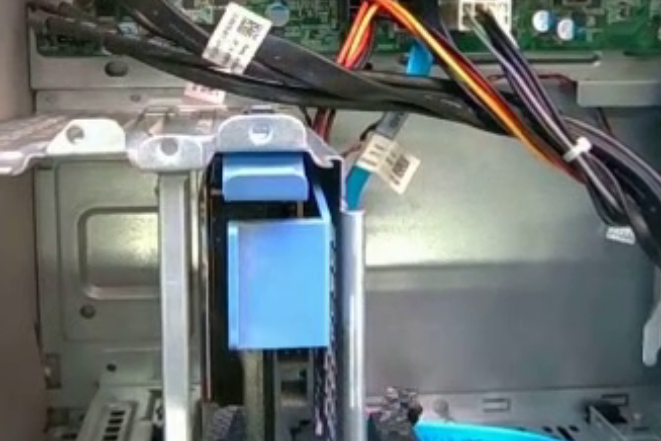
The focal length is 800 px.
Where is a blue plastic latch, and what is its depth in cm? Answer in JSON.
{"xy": [277, 259], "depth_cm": 16.1}
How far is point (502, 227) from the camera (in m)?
0.33
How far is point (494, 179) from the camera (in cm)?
32.5
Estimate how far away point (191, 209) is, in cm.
16.5
